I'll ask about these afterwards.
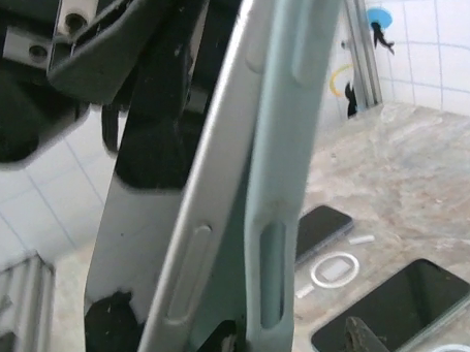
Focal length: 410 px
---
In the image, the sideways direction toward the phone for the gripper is right.
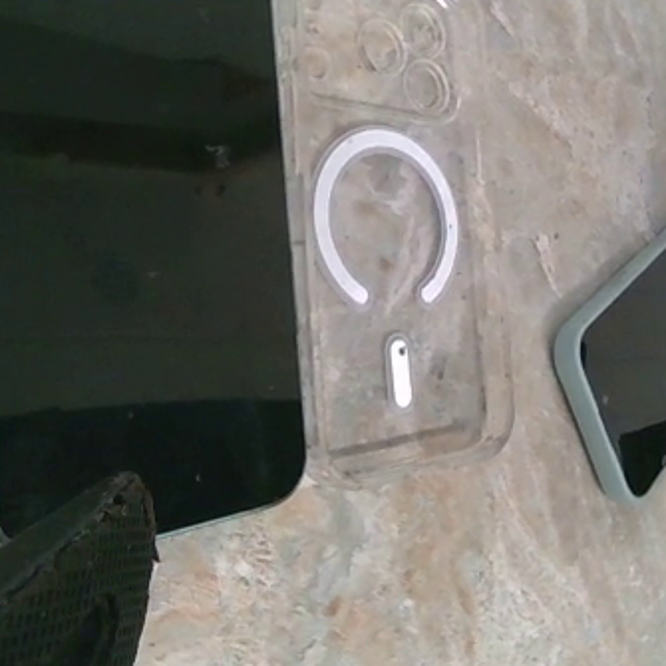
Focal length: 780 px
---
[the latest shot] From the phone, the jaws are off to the right as seen in the photo.
